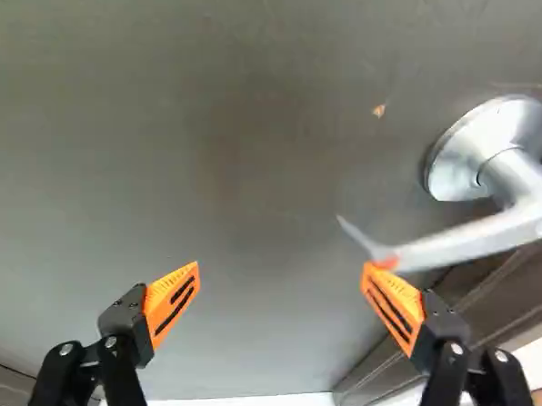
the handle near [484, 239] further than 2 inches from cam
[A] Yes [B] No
A
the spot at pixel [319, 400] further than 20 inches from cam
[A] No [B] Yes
B
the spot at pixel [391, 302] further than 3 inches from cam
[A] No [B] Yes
B
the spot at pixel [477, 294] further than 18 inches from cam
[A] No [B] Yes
A
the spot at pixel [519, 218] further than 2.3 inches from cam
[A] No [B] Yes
B
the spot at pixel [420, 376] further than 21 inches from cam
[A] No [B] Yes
A
